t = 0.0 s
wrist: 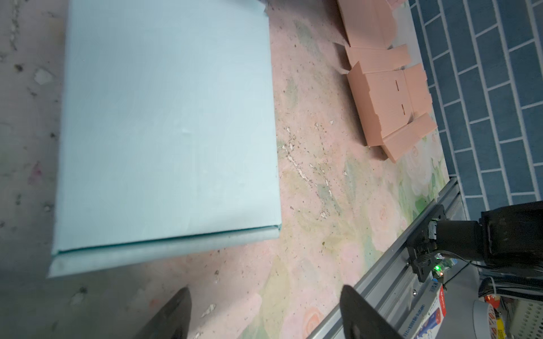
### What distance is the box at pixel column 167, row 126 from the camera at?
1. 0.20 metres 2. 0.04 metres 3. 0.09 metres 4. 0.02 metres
3

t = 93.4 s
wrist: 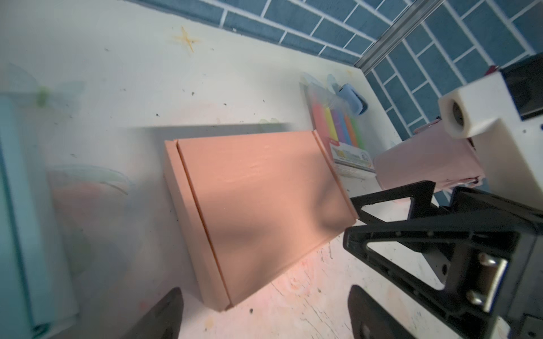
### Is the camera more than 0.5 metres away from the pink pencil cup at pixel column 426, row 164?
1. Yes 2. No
2

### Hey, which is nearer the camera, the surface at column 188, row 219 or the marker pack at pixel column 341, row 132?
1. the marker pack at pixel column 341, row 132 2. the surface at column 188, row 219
2

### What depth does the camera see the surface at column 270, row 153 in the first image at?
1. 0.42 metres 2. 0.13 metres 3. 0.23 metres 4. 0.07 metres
2

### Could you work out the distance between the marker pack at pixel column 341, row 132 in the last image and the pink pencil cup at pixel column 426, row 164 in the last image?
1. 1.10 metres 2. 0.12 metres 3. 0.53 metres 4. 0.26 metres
2

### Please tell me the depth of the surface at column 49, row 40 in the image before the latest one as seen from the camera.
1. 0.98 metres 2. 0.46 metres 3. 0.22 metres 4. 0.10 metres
4

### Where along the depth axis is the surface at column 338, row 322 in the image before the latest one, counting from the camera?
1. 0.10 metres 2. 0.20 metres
2

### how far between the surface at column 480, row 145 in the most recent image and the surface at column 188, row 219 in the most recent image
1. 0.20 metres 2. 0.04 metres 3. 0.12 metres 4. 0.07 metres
1

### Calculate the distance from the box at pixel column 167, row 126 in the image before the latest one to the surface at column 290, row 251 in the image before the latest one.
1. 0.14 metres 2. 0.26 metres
1

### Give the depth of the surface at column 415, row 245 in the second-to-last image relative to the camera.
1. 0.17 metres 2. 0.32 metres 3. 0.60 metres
2

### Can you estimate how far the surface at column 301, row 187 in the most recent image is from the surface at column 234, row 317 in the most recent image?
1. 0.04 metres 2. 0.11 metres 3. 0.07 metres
2

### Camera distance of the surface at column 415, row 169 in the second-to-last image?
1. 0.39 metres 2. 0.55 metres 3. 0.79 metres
1

